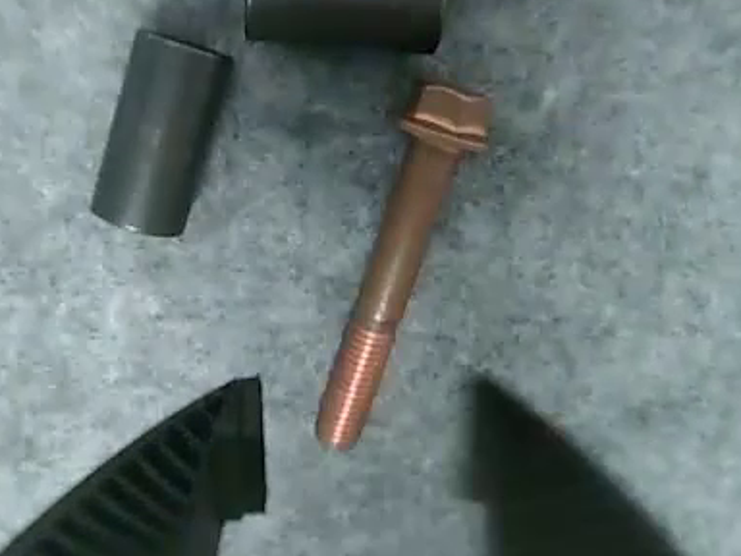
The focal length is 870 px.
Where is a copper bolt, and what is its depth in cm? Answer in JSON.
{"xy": [400, 257], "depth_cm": 16.3}
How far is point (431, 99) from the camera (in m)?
0.15
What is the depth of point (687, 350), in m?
0.18
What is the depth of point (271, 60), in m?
0.16
